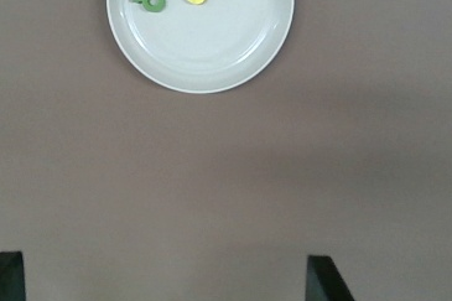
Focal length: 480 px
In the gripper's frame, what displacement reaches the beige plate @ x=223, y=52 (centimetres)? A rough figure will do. 4 centimetres to the right, 6 centimetres up, 39 centimetres forward
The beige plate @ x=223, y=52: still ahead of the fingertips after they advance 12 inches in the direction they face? Yes
